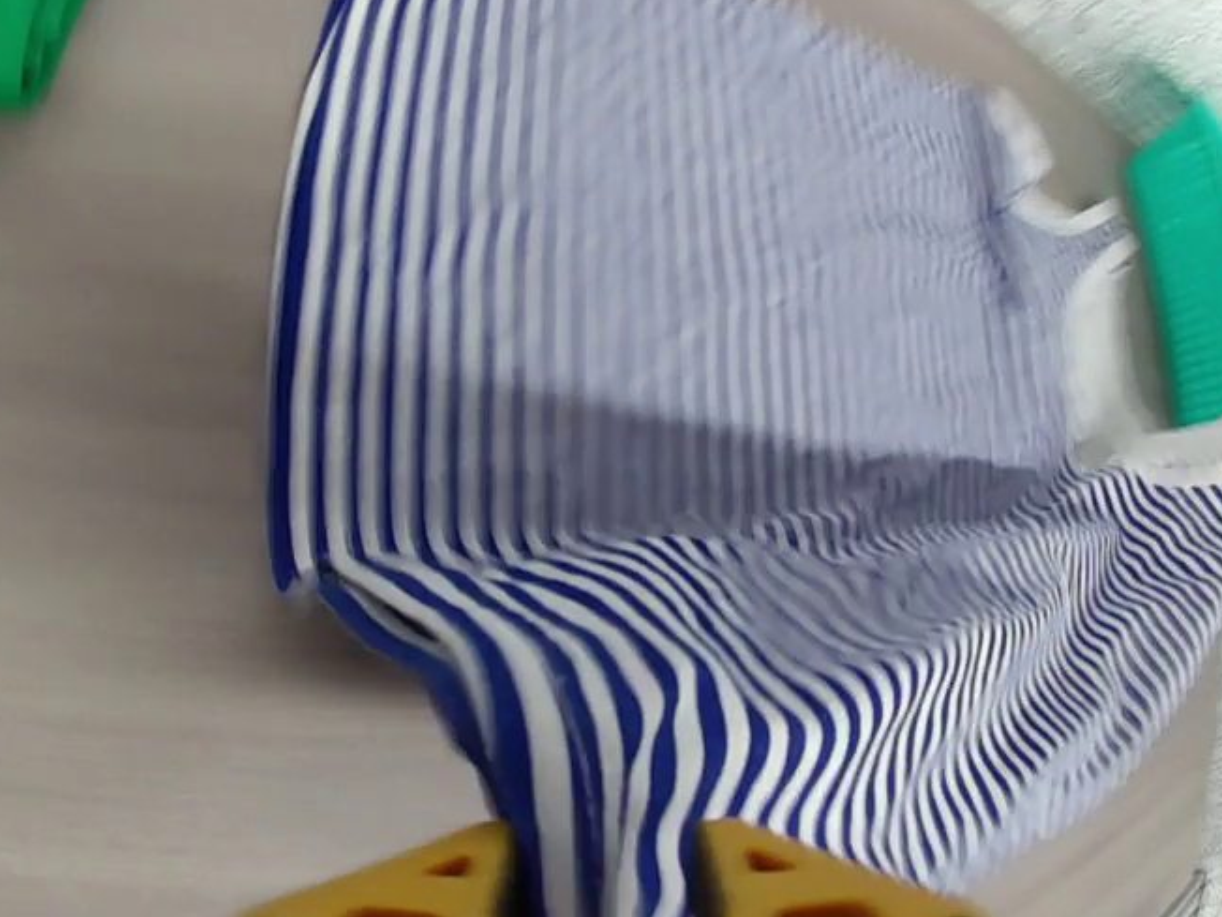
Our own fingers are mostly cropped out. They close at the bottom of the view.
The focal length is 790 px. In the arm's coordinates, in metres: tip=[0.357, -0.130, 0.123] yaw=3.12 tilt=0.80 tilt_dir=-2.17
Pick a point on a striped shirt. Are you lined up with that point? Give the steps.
Striped shirt: at (649, 396)
Where the gripper would land if lowered straight down: (365, 739)
Error right in the image ≈ 0.084 m
Error up in the image ≈ 0.100 m
Image right, in the arm's axes = (cos(yaw), sin(yaw)) = (cos(3.12), sin(3.12)) = (-1.000, 0.022)
Image up, in the arm's axes = (-sin(yaw), cos(yaw)) = (-0.022, -1.000)
Move = error right * image right + error up * image up = 0.084 * (-1.000, 0.022) + 0.100 * (-0.022, -1.000) = (-0.086, -0.098) m
Goal = tip + move = (0.357, -0.130) + (-0.086, -0.098) = (0.271, -0.228) m
Length of the move = sqrt((-0.086)^2 + (-0.098)^2) = 0.130 m
Lined up (within 0.02 m)? 0.130 >= 0.02, so no
